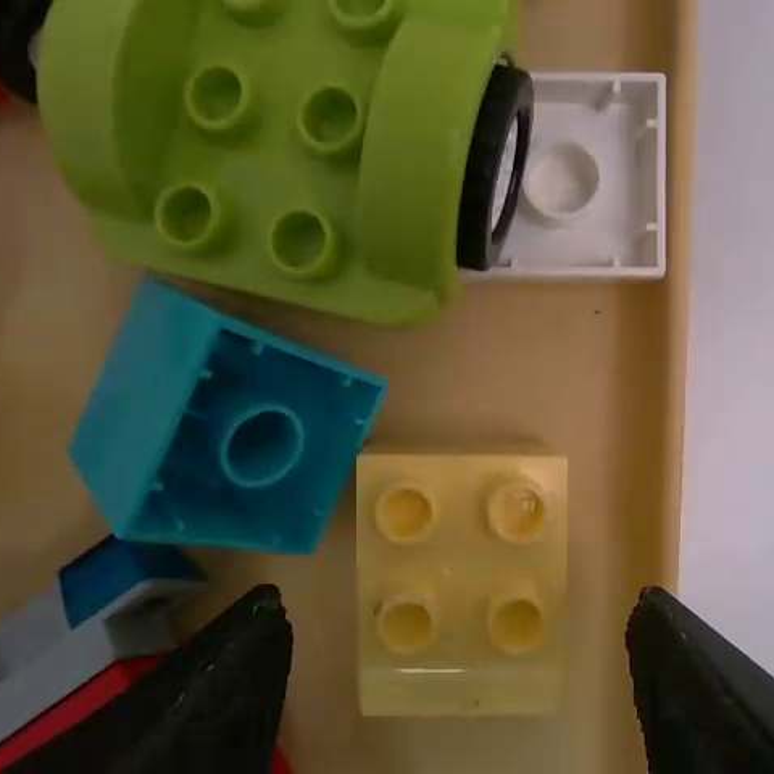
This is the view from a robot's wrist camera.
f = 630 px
Question: Setting something down next to the pale yellow block seen at (463,557) but not between the pale yellow block seen at (463,557) and the teal block seen at (147,421), which side of the pale yellow block seen at (463,557) should it go, left or right?
a. right b. left
Answer: a

Question: In a mirror-image copy of the picture, is the teal block seen at (147,421) farther right than the pale yellow block seen at (463,557)?
a. no b. yes
Answer: b

